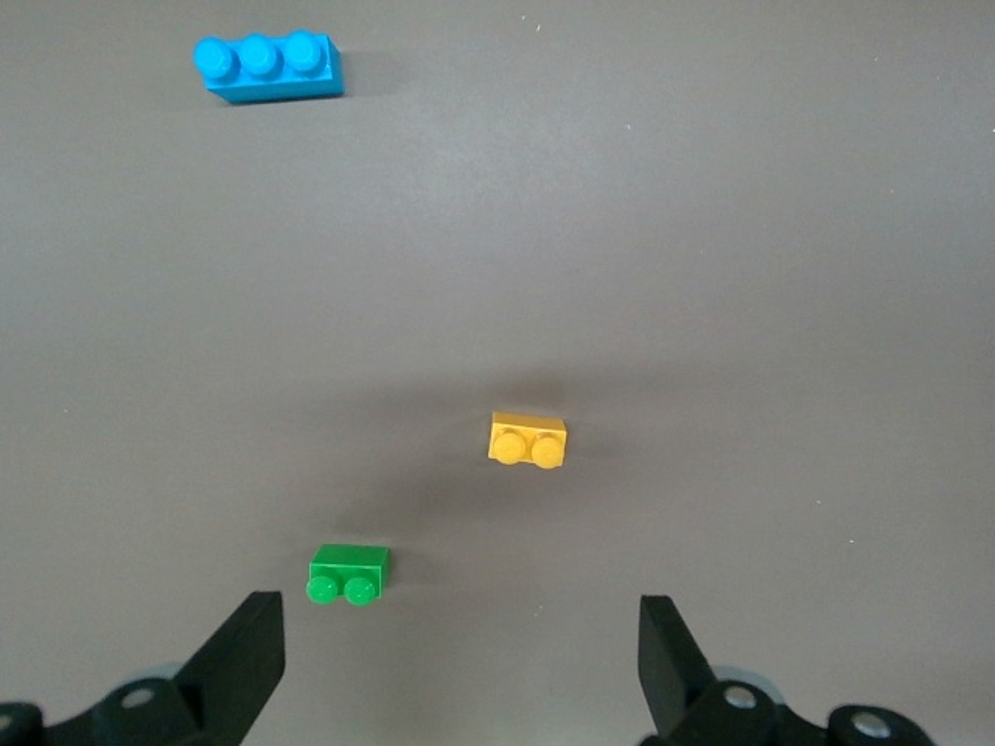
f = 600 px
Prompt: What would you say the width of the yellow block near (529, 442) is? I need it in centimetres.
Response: I'd put it at 4.0 centimetres.

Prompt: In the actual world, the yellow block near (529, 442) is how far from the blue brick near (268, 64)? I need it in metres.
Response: I'd say 0.343 metres.

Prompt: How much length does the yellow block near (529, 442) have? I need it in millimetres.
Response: I'd guess 62 millimetres.

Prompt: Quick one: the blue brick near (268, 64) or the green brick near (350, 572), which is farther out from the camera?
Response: The green brick sits farther back.

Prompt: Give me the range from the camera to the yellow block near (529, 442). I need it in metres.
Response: I'd say 0.498 metres.

